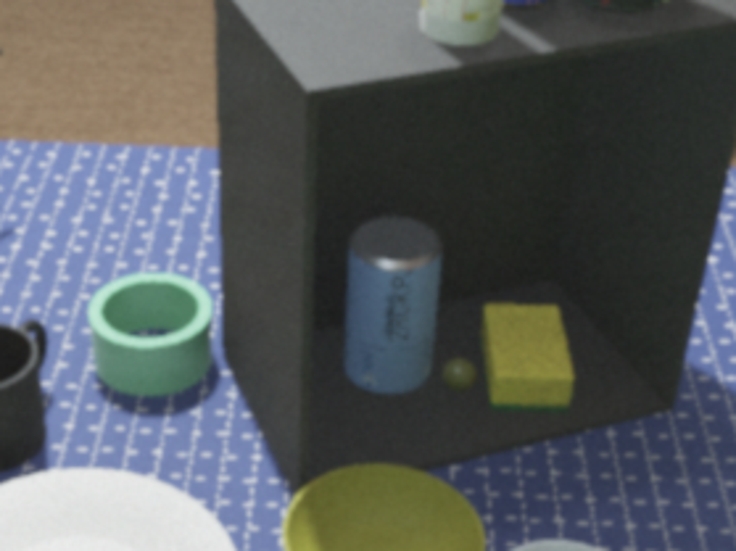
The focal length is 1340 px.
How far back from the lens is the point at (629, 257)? 40.4 in.
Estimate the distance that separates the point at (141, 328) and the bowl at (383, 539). 11.6 in.
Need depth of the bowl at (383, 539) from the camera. 35.1 in.
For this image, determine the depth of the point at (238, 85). 33.9 in.
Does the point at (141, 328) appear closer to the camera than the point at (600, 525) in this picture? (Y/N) N.
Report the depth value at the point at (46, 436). 37.7 in.
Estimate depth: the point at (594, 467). 38.0 in.
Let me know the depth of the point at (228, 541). 33.8 in.
